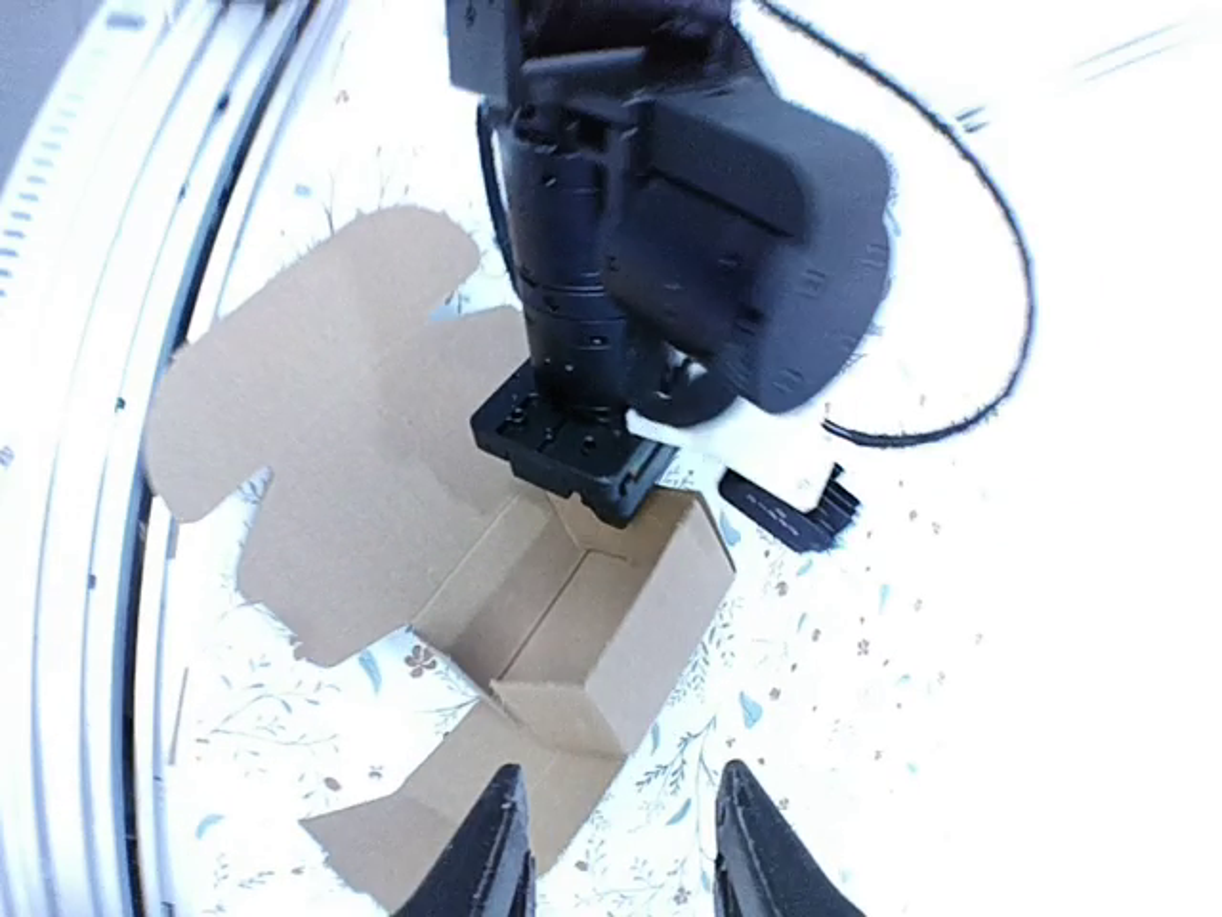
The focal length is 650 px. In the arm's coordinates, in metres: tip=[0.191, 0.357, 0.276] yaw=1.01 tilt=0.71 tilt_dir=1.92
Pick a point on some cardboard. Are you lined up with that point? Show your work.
Cardboard: pixel (329, 383)
Where the gripper would land, going straight down: (398, 620)
Error right in the image: about -0.034 m
Error up in the image: about 0.104 m
Image right, in the arm's axes = (cos(yaw), sin(yaw)) = (cos(1.01), sin(1.01)) = (0.532, 0.847)
Image up, in the arm's axes = (-sin(yaw), cos(yaw)) = (-0.847, 0.532)
Move = error right * image right + error up * image up = -0.034 * (0.532, 0.847) + 0.104 * (-0.847, 0.532) = (-0.106, 0.027) m
Goal = tip + move = (0.191, 0.357) + (-0.106, 0.027) = (0.085, 0.384) m
Distance to move = sqrt((-0.106)^2 + 0.027^2) = 0.109 m
Lined up (within 0.02 m)? 0.109 >= 0.02, so no
